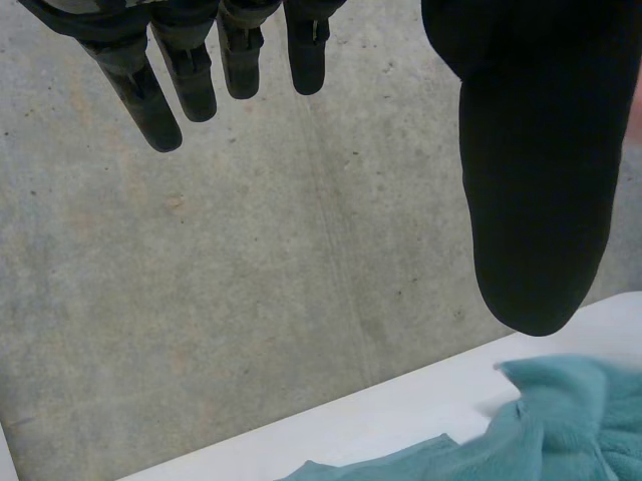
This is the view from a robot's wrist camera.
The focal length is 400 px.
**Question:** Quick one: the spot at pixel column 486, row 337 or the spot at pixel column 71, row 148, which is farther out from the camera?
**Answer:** the spot at pixel column 486, row 337

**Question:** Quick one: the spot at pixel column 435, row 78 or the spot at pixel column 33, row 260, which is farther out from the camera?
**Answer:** the spot at pixel column 435, row 78

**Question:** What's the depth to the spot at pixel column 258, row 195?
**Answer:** 26.6in

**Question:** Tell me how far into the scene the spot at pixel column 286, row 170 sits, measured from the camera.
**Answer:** 27.1in

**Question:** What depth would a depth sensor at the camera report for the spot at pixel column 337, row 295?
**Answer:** 28.1in

